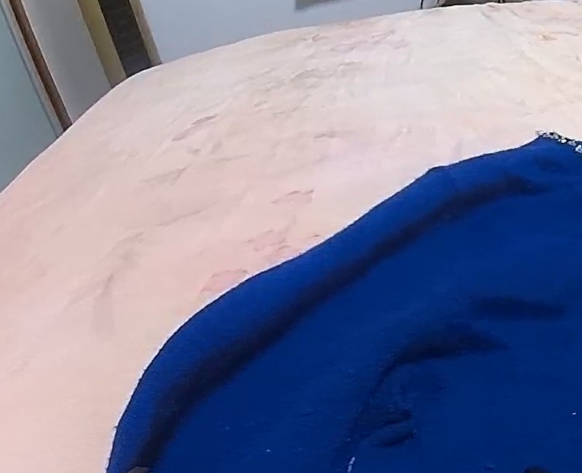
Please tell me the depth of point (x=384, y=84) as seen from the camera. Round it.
about 47 cm
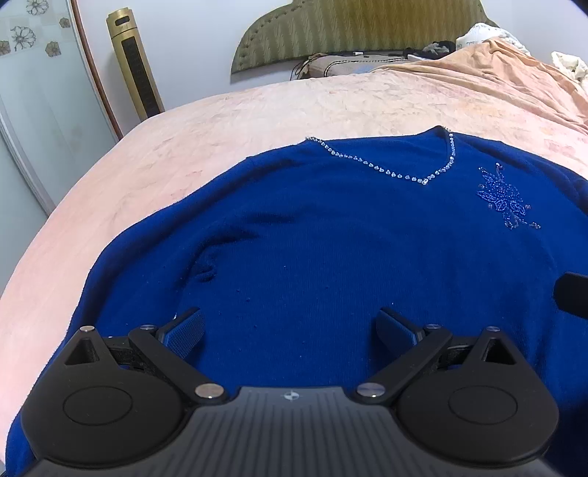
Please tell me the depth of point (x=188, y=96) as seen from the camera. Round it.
about 128 cm
